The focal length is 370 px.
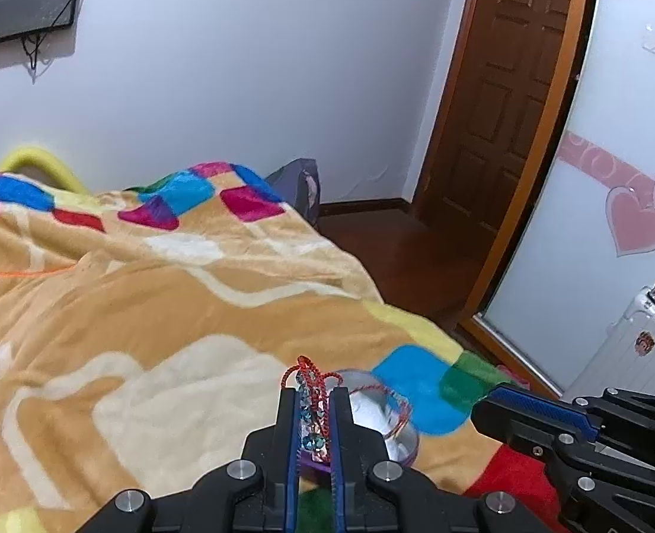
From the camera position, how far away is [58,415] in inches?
8.10

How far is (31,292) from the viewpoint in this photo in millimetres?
348

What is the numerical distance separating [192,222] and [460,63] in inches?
72.15

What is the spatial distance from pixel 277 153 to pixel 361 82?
56.8cm

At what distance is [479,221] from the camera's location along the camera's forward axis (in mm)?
1882

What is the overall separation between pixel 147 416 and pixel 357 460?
8.94 inches

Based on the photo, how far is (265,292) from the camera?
0.395 m

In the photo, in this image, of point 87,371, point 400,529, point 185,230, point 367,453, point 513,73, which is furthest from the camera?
point 513,73

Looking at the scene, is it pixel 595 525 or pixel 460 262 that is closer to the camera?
pixel 595 525

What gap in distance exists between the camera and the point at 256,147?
1.567 metres

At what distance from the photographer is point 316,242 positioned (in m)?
0.697

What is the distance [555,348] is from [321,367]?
3.615ft

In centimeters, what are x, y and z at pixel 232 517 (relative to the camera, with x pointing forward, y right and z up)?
(6.3, -2.1, -5.3)

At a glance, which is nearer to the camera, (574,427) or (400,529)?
(400,529)

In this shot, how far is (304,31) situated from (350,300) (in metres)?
1.422

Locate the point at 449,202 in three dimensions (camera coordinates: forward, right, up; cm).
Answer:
(203.4, 71.1, 38.7)

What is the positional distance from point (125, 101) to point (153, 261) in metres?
1.107

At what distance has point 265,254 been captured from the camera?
0.629 metres

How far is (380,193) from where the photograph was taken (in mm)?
2227

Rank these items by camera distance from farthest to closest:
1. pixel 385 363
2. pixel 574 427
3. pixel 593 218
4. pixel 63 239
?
1. pixel 593 218
2. pixel 63 239
3. pixel 385 363
4. pixel 574 427

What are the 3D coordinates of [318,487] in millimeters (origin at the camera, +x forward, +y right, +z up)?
(219, -5, -152)

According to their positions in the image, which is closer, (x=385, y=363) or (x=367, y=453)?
(x=367, y=453)

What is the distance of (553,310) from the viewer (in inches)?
41.58
